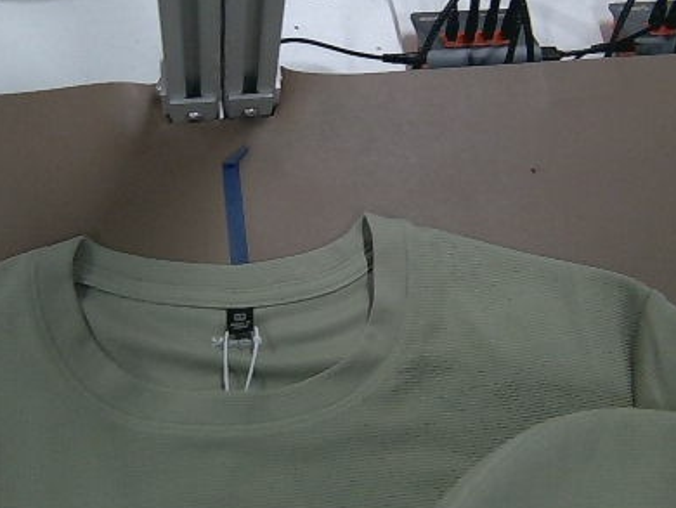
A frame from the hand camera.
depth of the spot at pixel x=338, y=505 About 15.9 in.
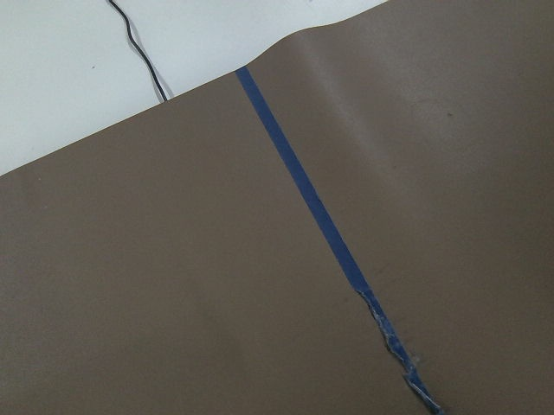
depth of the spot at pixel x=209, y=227 About 11.5 in.
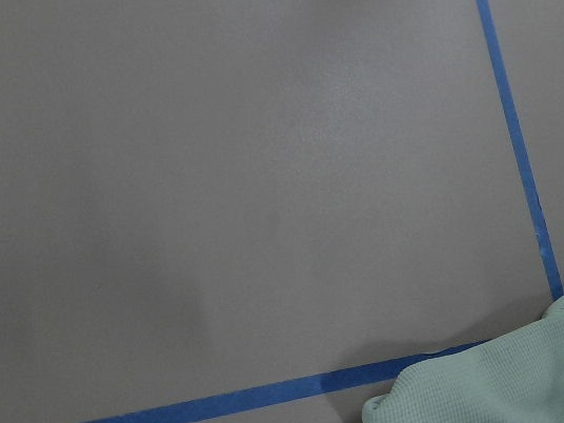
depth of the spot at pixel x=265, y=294 About 9.9 in.
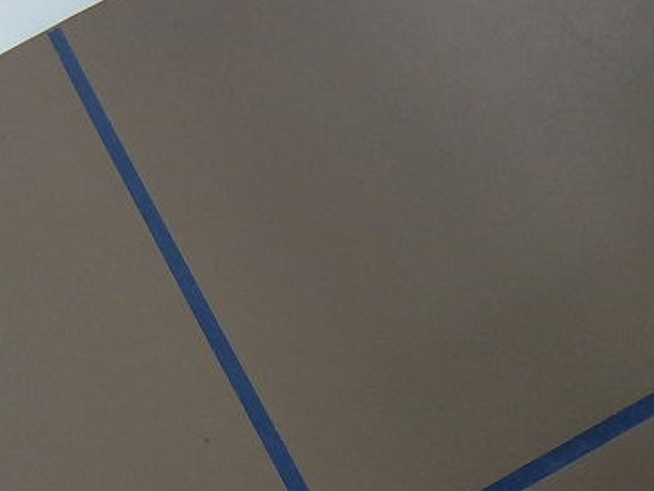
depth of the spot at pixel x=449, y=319 About 18.3 in.
